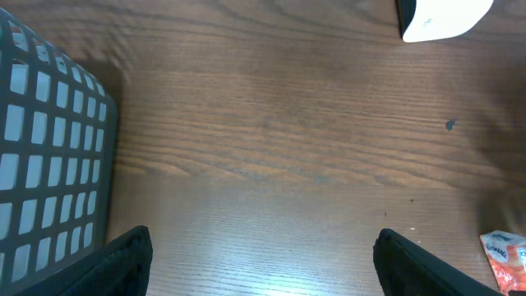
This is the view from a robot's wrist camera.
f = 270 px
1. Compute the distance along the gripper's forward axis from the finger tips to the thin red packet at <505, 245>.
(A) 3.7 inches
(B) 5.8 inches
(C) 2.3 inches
B
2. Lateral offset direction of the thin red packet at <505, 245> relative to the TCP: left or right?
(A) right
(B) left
A
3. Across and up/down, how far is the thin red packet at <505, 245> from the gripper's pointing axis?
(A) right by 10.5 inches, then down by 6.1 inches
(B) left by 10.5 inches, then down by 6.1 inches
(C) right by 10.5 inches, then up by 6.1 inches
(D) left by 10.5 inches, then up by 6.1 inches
A
